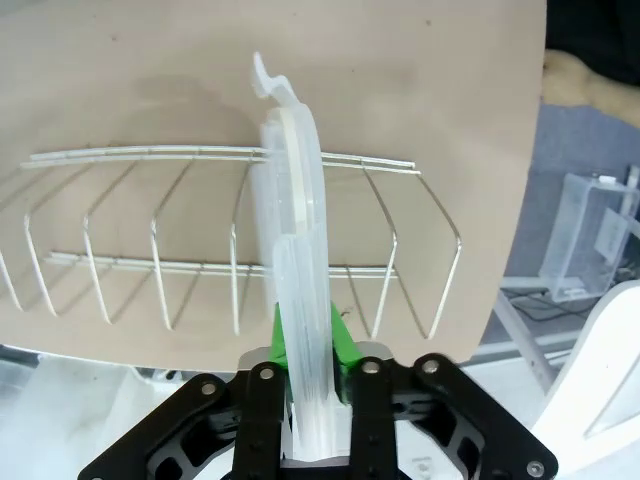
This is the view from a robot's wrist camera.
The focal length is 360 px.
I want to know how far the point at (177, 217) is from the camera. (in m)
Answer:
0.248
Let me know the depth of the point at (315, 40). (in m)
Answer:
0.203
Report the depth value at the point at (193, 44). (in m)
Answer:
0.202
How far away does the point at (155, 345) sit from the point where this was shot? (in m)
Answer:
0.294
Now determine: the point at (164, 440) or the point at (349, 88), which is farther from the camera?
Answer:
point at (349, 88)
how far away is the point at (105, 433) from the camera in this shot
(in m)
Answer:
1.077
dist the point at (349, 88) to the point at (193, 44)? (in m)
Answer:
0.107
